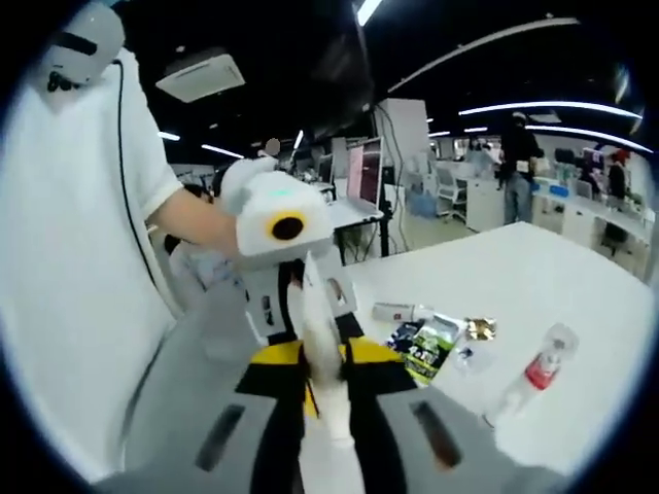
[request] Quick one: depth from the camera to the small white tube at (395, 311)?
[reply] ~0.383 m
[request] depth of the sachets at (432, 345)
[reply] ~0.310 m
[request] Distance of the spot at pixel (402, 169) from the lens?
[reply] ~4.205 m
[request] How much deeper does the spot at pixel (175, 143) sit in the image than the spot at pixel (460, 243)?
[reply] ~2.888 m
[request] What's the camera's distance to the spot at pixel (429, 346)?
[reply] ~0.310 m
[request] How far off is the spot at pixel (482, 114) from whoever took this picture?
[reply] ~3.196 m
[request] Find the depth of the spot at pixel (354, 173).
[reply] ~0.822 m
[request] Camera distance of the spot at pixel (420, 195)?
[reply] ~3.426 m
